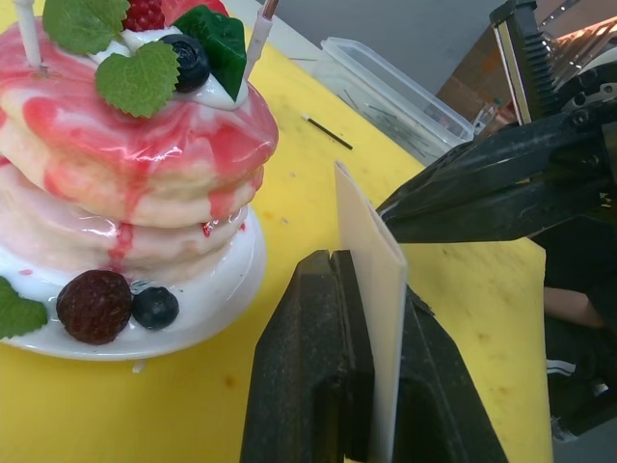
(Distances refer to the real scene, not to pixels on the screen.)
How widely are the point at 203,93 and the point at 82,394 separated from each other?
91 mm

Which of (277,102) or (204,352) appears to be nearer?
(204,352)

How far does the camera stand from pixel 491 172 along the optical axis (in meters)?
0.104

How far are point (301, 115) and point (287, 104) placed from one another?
1.5cm

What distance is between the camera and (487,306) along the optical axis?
25.8 cm

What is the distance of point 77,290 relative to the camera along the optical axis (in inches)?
4.03

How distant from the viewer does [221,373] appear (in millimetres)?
130

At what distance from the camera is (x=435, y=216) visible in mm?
105

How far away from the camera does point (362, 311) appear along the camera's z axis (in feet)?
0.217

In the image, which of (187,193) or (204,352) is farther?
(204,352)

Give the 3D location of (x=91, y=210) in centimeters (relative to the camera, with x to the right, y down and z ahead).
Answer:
(-5.8, -0.6, 10.0)

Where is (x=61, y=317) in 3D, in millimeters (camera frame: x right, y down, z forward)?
(-67, 23, 101)

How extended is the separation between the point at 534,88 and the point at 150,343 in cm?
15.5

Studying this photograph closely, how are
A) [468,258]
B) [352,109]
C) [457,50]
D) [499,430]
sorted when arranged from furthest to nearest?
1. [457,50]
2. [352,109]
3. [468,258]
4. [499,430]

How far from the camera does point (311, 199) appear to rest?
0.787ft

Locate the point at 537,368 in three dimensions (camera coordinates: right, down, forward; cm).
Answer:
(14.0, 8.4, 23.2)

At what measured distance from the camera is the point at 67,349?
0.331ft

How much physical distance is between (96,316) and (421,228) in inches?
3.62

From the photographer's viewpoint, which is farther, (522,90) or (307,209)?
(307,209)

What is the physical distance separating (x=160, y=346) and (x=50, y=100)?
0.073 metres

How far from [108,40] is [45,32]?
1.6 centimetres

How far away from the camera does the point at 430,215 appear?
105 millimetres

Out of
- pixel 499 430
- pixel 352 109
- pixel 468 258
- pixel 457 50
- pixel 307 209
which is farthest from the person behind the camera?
pixel 457 50
